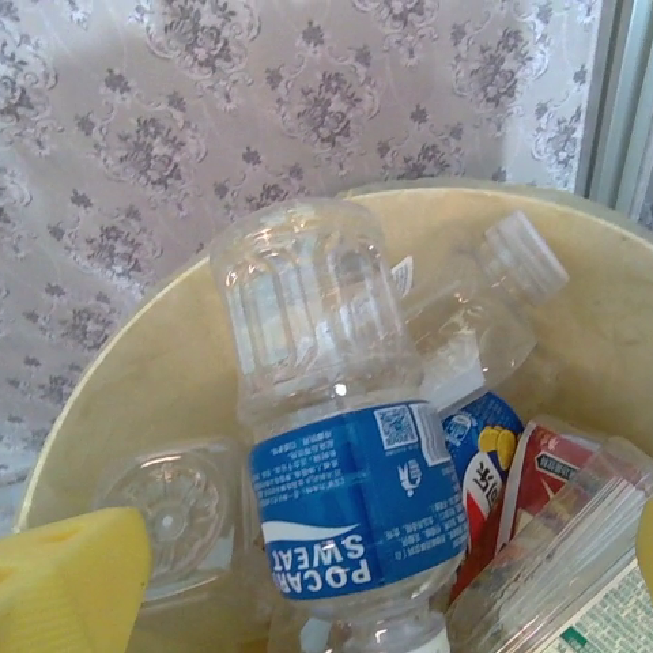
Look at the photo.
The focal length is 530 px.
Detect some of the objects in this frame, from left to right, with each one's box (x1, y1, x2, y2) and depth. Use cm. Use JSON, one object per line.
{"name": "clear plastic bottle", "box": [210, 200, 467, 653], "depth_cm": 14.5}
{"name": "clear plastic bottle", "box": [403, 211, 569, 416], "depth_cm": 22.7}

